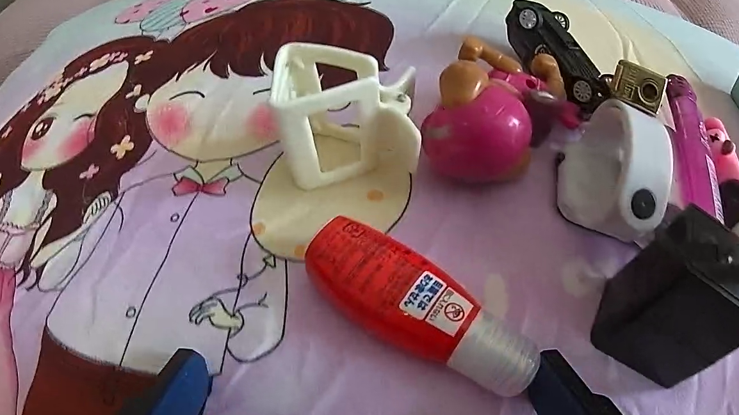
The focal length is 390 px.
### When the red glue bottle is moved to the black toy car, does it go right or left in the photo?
Right.

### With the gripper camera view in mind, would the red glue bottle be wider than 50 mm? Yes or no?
No.

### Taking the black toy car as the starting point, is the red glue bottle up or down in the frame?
Down.

